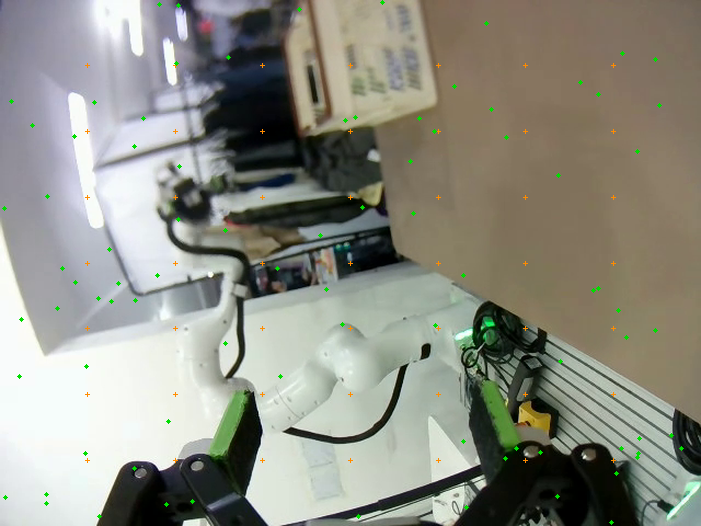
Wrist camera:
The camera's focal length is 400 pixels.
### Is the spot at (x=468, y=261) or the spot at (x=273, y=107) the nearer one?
The spot at (x=468, y=261).

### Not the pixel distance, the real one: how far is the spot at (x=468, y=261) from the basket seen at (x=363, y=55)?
40.5 cm.

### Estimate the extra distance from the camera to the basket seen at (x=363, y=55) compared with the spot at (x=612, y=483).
52.3 cm.

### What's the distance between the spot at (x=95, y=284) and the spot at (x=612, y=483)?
234.9 cm.

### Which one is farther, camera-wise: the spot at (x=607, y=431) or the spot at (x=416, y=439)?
The spot at (x=416, y=439).

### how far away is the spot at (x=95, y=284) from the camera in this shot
190.4 cm.

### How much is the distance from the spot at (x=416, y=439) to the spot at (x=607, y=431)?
152.3 cm.

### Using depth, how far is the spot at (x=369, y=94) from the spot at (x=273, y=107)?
122.4 cm.

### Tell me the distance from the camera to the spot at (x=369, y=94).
62.5 cm.

